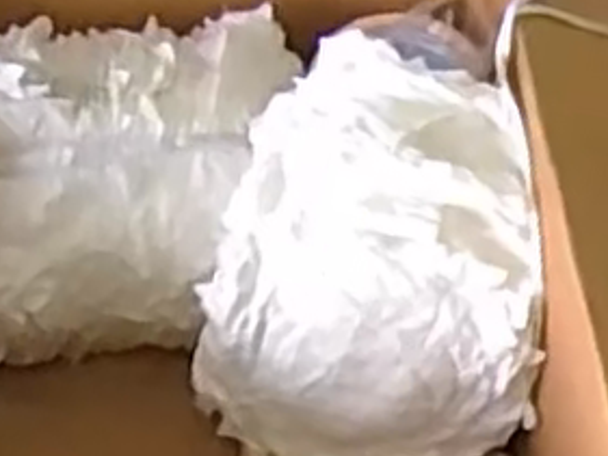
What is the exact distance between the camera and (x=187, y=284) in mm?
759

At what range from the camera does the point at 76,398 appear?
82.8 centimetres

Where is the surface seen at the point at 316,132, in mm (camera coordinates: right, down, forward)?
(7, -48, 721)

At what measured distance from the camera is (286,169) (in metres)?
0.720

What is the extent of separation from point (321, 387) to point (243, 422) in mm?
54

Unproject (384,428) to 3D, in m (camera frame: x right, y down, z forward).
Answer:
(0.042, 0.105, 0.748)

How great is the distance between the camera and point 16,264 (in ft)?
2.401

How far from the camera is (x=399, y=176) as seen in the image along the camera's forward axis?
69.7 centimetres

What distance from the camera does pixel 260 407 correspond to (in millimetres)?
749

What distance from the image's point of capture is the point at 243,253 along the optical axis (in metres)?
0.717

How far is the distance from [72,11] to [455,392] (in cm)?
29.1

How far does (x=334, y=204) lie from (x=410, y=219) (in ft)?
0.124

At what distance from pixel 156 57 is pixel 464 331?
22.2cm

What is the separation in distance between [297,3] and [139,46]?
0.323 feet

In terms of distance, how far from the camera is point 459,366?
0.717 metres

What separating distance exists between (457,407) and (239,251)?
139mm

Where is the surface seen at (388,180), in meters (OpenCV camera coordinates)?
(0.041, -0.023, 0.697)

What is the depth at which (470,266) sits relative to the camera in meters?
0.696
